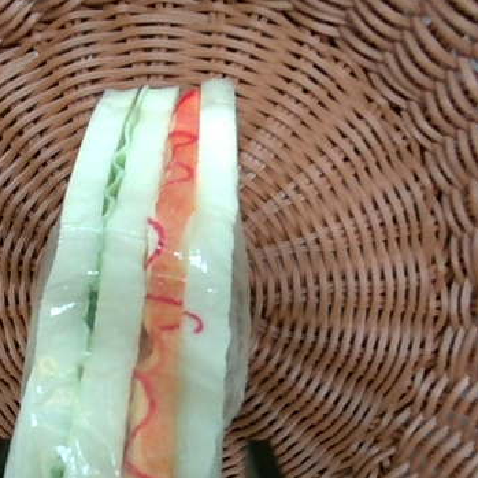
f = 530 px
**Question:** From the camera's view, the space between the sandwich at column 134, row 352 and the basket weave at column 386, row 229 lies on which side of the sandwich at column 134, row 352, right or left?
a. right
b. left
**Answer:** a. right

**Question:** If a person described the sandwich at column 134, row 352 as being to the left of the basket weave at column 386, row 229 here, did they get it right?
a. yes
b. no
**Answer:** a. yes

